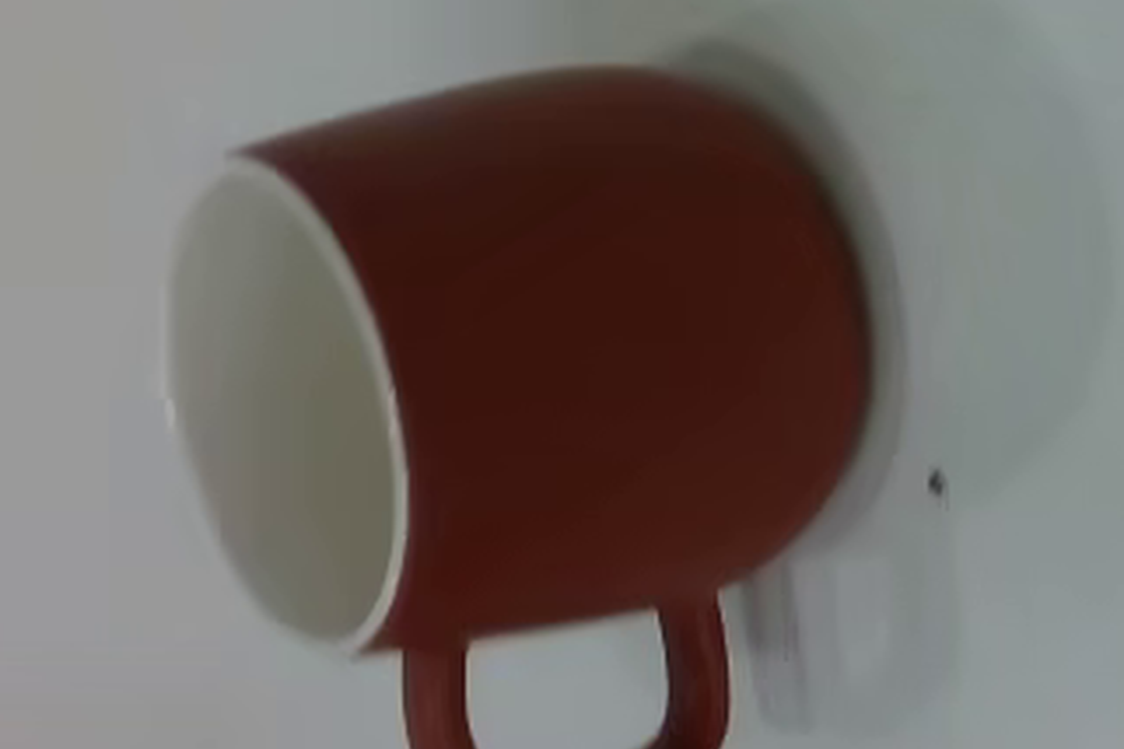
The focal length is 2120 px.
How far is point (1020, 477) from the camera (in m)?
0.326
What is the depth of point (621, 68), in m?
0.348
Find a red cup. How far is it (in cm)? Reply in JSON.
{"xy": [523, 341], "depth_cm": 29.8}
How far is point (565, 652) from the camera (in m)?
0.439
